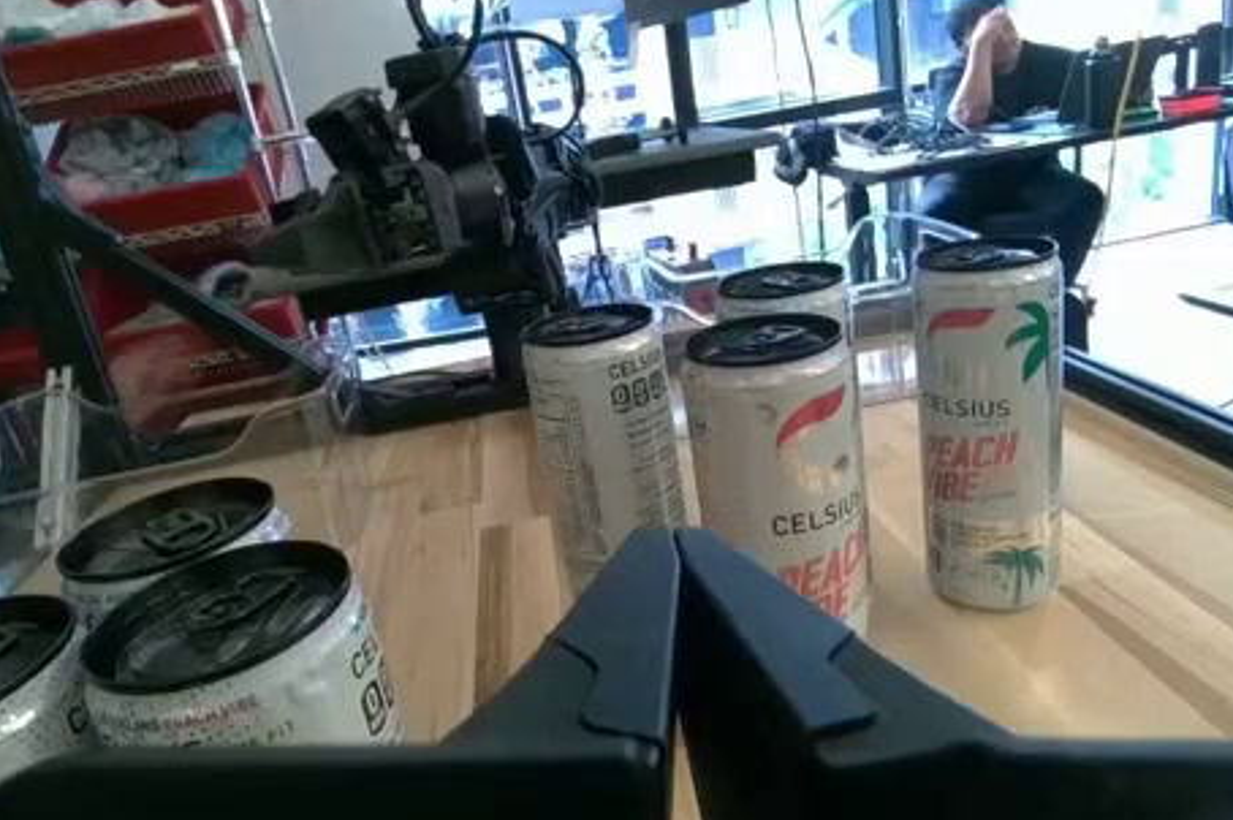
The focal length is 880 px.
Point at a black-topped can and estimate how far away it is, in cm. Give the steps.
Pixel: (196, 519)
Edge pixels: (63, 587), (273, 492)
Apparent size = √((273 − 63)² + (587 − 492)²) = 230 px
Actual size ≈ 5.5 cm
Depth = focal length × actual size ÷ apparent size = 880 × 5.5 ÷ 230 = 21.0 cm
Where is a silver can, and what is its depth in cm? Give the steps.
Pixel: (778, 446)
Edge pixels: (699, 489), (861, 468)
Apparent size = √((861 − 699)² + (489 − 468)²) = 163 px
Actual size ≈ 5.7 cm
Depth = focal length × actual size ÷ apparent size = 880 × 5.7 ÷ 163 = 30.8 cm
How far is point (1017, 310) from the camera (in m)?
0.339
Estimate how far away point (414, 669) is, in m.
0.406
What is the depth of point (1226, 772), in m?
0.034
